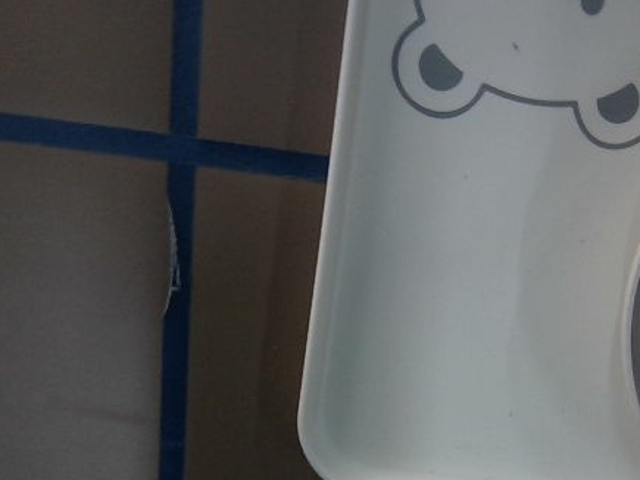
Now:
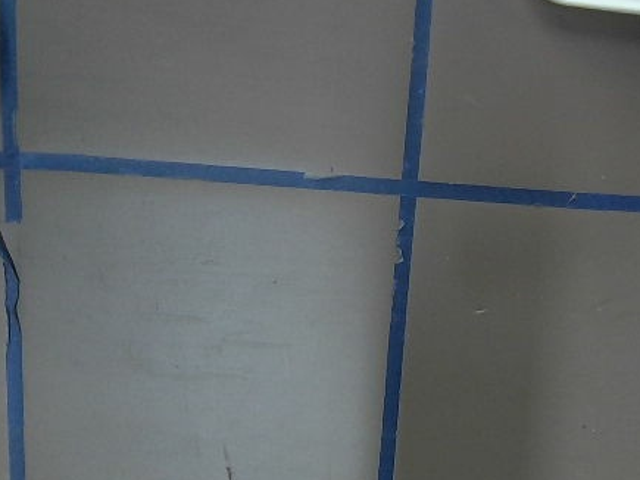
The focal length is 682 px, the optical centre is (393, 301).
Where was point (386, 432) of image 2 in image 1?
out of view
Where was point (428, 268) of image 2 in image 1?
out of view
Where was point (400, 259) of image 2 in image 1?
out of view
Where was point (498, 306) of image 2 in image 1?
out of view
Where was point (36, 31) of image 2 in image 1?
out of view
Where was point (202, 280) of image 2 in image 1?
out of view
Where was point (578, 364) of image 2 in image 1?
out of view
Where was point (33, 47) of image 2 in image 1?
out of view
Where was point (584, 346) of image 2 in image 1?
out of view
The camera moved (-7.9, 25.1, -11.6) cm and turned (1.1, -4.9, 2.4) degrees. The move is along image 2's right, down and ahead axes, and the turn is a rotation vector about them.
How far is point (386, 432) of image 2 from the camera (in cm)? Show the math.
Match in image 1: out of view, so can't triangulate
Depth by eye: about 44.3 cm
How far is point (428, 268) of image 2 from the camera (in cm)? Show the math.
Match in image 1: out of view, so can't triangulate
Depth by eye: about 42.4 cm
